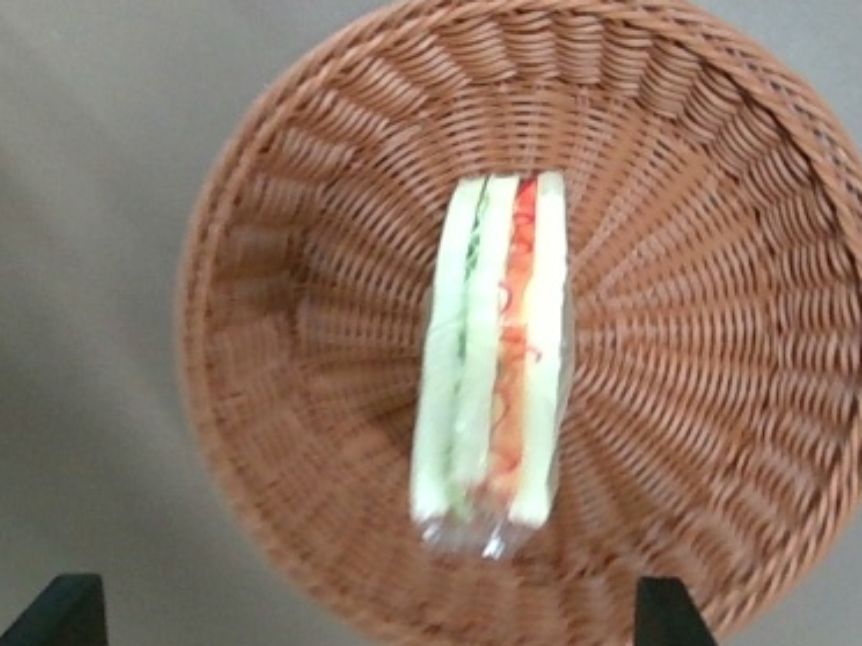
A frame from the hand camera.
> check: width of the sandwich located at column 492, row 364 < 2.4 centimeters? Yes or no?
no
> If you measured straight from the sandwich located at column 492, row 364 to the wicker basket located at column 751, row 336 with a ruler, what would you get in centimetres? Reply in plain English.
13.8 centimeters
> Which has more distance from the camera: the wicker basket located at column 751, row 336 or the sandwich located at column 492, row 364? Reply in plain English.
It's the wicker basket.
